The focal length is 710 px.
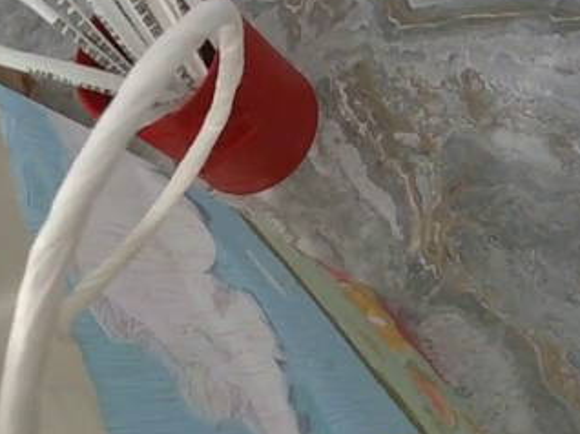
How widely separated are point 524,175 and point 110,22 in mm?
233

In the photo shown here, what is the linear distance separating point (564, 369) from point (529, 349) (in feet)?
0.057

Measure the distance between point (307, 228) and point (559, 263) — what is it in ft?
0.449

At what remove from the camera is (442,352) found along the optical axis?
1.214ft

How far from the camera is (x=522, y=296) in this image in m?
0.361

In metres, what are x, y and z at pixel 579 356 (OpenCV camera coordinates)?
(0.132, 0.064, 0.343)

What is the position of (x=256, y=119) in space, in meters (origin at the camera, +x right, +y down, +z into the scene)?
(-0.019, -0.053, 0.384)

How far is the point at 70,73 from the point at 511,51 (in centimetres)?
23.8

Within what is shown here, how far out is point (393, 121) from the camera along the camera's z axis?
418 millimetres

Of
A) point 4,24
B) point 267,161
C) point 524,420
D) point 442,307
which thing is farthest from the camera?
point 4,24

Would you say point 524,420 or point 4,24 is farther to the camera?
point 4,24

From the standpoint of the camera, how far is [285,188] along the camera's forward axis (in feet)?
1.435

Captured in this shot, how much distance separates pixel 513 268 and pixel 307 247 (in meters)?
0.114

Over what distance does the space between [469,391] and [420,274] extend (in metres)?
0.064

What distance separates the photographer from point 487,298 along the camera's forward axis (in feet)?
1.206

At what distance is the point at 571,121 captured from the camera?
0.374 m

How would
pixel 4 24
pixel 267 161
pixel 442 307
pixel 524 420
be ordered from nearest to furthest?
pixel 524 420, pixel 442 307, pixel 267 161, pixel 4 24

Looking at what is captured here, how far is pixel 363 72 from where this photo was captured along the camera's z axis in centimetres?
43.5

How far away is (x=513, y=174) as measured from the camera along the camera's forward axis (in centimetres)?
37.9

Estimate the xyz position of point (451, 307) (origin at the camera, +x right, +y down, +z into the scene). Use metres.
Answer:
(0.081, 0.046, 0.375)

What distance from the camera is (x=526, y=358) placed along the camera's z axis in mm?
353

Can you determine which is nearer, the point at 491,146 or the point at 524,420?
the point at 524,420

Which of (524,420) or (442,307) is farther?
(442,307)
